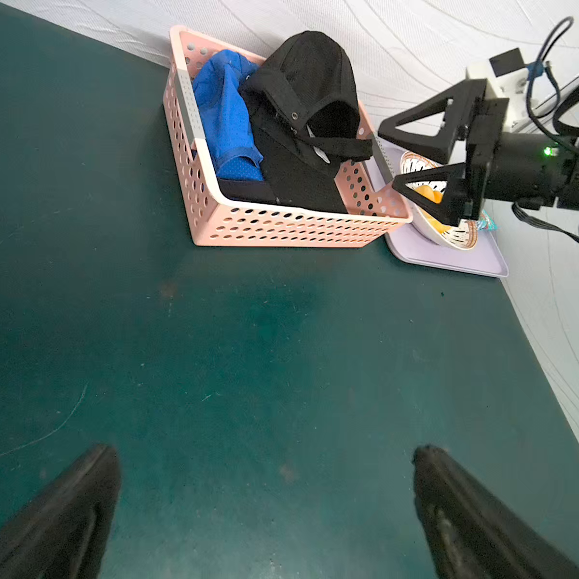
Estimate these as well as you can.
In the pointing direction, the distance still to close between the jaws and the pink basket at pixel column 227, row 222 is 0.225 metres.
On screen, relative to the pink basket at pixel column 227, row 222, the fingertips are lower.
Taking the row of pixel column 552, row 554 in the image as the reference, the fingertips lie above it.
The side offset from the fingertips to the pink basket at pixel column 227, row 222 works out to 0.034 metres left.
